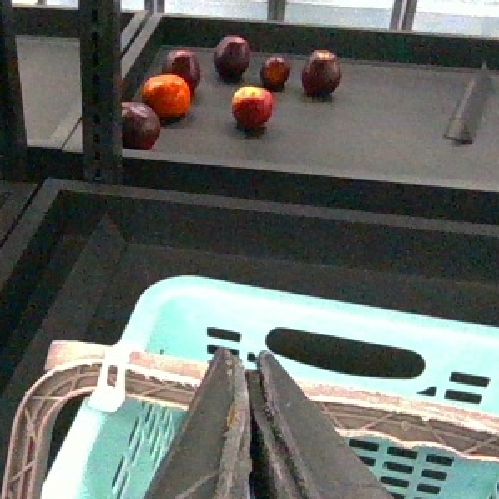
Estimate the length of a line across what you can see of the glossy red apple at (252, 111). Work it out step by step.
Actual span ≈ 7.7 cm
Opposite edges: (252, 87), (252, 129)
Span in the image = 129 - 87 = 42 px
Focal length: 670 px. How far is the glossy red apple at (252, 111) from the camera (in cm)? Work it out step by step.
Depth = focal length * actual span / span in the image = 670 * 7.7 / 42 = 122.8 cm
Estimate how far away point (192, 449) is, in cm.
7.5
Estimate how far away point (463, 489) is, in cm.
47.4
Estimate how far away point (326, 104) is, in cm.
132.6
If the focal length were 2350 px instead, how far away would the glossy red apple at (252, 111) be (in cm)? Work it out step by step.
Depth = focal length * actual span / span in the image = 2350 * 7.7 / 42 = 430.8 cm
